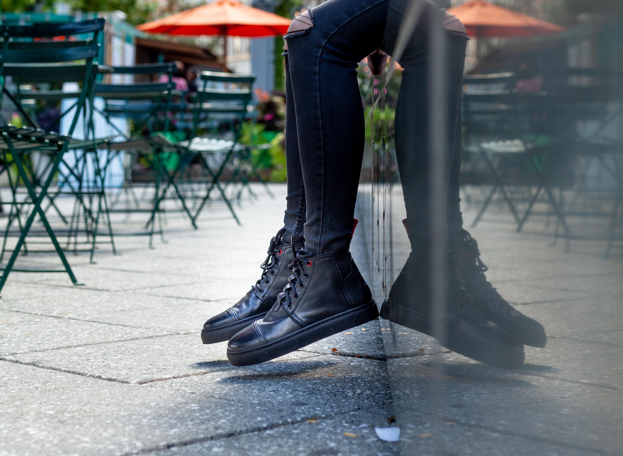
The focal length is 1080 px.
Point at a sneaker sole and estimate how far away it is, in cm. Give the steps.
Pixel: (306, 336)
Edge pixels: (231, 364), (377, 309)
Span in pixels = √((377 - 231)² + (364 - 309)²) = 156 px
Physical span ≈ 28.0 cm
Depth = focal length · physical span / span in pixels = 1080 · 28.0 / 156 = 193.8 cm
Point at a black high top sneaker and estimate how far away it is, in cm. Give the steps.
Pixel: (307, 309)
Edge pixels: (230, 361), (358, 273)
Span in pixels = √((358 - 230)² + (361 - 273)²) = 155 px
Physical span ≈ 28.1 cm
Depth = focal length · physical span / span in pixels = 1080 · 28.1 / 155 = 195.8 cm
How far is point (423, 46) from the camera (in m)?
1.83
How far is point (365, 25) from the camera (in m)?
1.92
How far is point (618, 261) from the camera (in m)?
1.34
